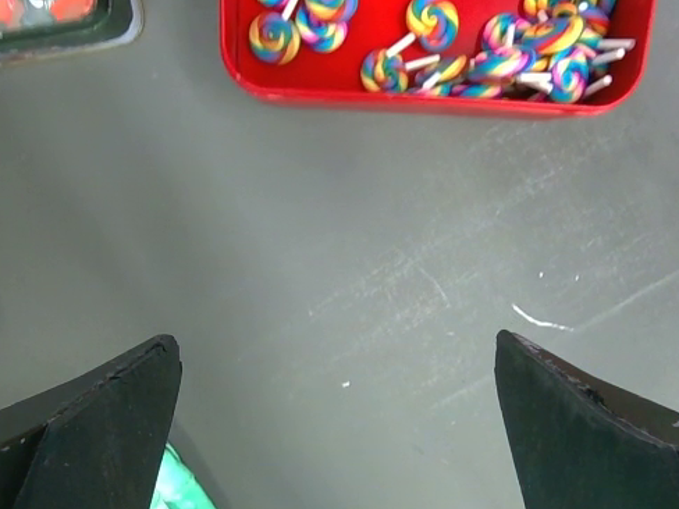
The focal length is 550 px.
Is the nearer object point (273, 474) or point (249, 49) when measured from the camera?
point (249, 49)

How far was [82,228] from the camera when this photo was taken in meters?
0.30

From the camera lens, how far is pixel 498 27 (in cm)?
27.6

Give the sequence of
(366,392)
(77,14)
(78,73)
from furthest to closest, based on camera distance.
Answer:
(366,392)
(78,73)
(77,14)

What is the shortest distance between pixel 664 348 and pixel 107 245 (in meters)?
0.33

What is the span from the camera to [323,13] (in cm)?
27.0

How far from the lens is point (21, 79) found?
0.29 meters

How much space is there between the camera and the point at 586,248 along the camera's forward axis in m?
0.31

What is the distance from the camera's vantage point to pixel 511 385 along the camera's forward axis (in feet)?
0.44

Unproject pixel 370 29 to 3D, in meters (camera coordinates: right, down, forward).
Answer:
(0.016, -0.115, 0.284)

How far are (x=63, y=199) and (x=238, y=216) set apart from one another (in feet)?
0.32

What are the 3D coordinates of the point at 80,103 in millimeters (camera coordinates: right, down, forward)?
(-139, -81, 290)

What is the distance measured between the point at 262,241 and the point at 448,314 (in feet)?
0.38

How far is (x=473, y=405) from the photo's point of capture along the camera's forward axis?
0.33m

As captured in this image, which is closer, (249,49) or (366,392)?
(249,49)

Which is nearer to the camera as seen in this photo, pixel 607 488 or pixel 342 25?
pixel 607 488

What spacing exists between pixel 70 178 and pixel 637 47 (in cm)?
28.8

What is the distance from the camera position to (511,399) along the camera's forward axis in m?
0.13

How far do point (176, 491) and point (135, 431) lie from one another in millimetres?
214

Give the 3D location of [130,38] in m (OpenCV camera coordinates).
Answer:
(-0.109, -0.113, 0.284)

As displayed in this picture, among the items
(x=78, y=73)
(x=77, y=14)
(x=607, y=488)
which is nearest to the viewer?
(x=607, y=488)

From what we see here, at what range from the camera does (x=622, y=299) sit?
0.32 metres

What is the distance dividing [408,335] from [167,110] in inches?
7.25
